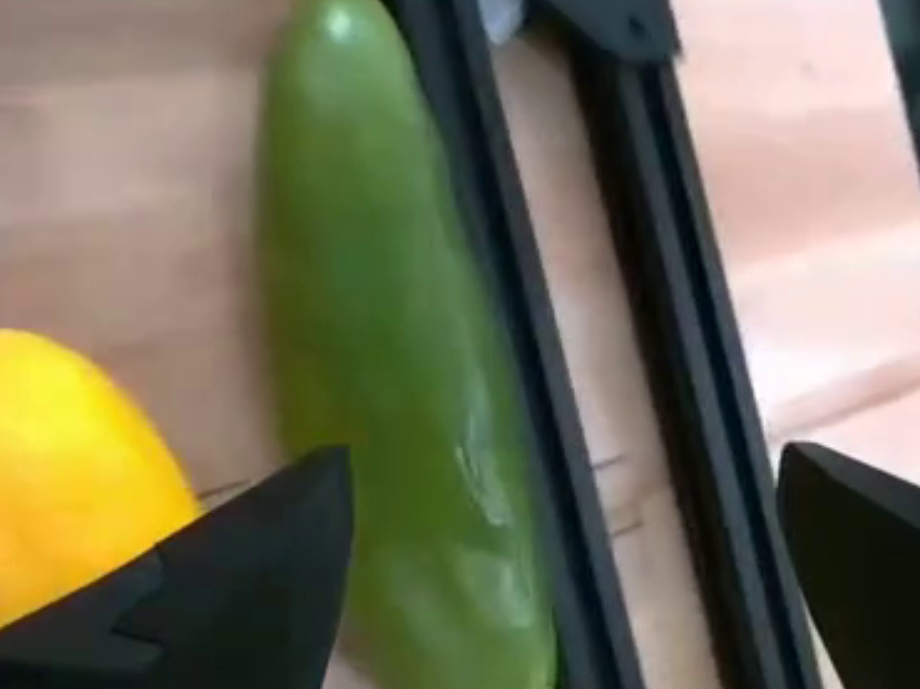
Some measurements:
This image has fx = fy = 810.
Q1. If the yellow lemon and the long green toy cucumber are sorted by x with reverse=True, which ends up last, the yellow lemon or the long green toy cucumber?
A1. The yellow lemon

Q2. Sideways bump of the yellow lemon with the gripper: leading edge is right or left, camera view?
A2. Left

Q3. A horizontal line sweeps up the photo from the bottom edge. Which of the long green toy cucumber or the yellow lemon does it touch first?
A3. The yellow lemon

